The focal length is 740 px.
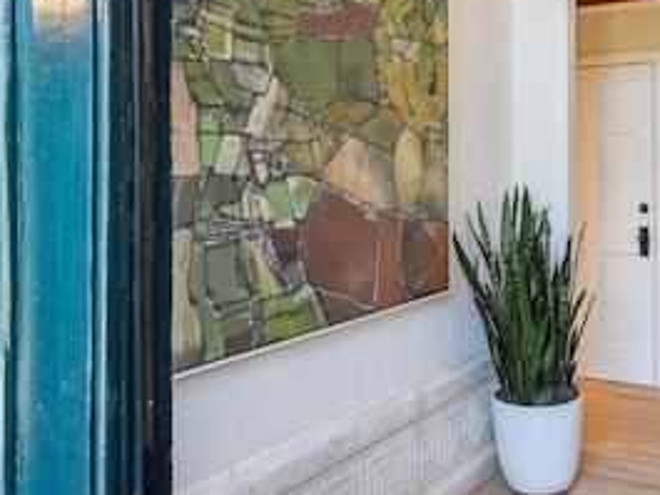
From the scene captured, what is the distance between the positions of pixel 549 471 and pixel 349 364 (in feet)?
3.38

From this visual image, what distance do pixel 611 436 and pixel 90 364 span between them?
3.48m

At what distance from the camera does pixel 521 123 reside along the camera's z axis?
3239 mm

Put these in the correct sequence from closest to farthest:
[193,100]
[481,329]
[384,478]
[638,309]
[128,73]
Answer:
[128,73] → [193,100] → [384,478] → [481,329] → [638,309]

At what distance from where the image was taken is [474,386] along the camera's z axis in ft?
10.1

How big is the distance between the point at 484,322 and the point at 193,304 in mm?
1453

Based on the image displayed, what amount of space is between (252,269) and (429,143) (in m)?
0.94

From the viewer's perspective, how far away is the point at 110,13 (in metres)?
0.49

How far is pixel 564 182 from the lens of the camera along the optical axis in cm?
312

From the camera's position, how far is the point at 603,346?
4422mm

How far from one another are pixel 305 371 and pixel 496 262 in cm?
103

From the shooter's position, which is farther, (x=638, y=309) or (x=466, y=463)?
(x=638, y=309)

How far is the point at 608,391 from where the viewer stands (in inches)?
165

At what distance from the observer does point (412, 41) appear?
2571 mm

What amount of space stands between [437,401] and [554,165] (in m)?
1.15

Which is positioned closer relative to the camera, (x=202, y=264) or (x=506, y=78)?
(x=202, y=264)

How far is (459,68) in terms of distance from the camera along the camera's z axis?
2.89 m

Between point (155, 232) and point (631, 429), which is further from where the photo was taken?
point (631, 429)

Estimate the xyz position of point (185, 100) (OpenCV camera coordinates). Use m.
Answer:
(-0.33, -0.36, 1.86)

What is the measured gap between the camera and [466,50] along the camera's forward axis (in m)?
2.94

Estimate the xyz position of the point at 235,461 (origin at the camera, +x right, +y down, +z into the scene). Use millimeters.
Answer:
(-225, 554, 2098)

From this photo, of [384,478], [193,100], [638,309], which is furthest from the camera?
[638,309]

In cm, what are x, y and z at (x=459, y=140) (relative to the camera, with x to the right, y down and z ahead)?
(53, -43, 291)
